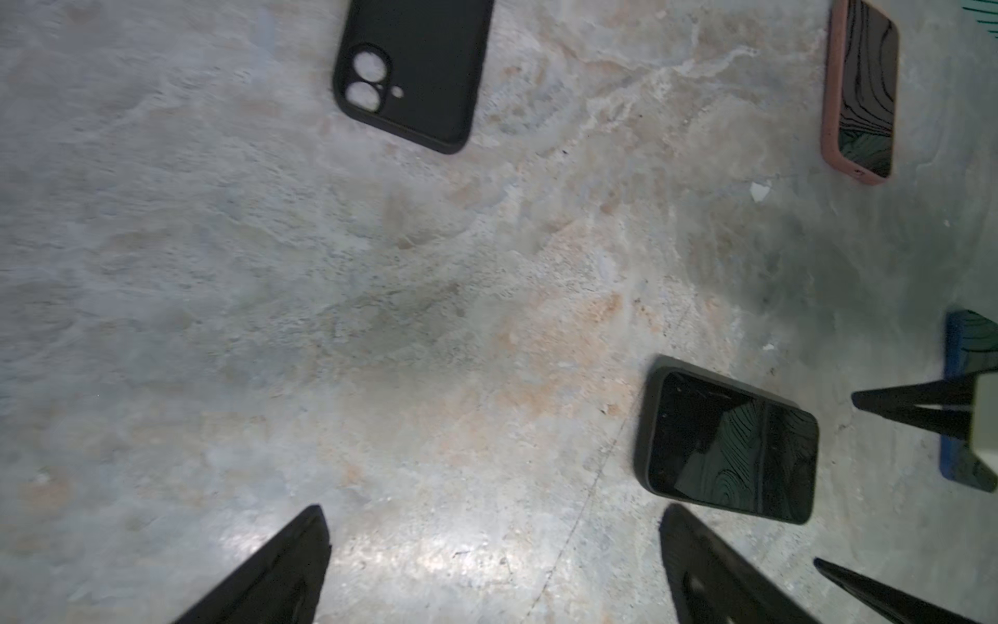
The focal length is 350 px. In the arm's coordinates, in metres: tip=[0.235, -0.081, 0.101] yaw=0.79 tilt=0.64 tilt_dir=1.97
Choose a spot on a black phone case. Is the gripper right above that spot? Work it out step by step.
Black phone case: pixel (428, 37)
Where the gripper would land: (438, 445)
Offset right in the image ≈ -0.011 m
Offset up in the image ≈ 0.214 m
Image right, in the arm's axes = (cos(yaw), sin(yaw)) = (cos(0.79), sin(0.79)) = (0.704, 0.710)
Image up, in the arm's axes = (-sin(yaw), cos(yaw)) = (-0.710, 0.704)
Move = offset right × image right + offset up × image up = -0.011 × (0.704, 0.710) + 0.214 × (-0.710, 0.704) = (-0.160, 0.143) m
Target = tip + move = (0.235, -0.081) + (-0.160, 0.143) = (0.075, 0.062) m
Length of the move = √((-0.160)² + 0.143²) = 0.215 m
Lined up (within 0.02 m)? 0.215 ≥ 0.02, so no
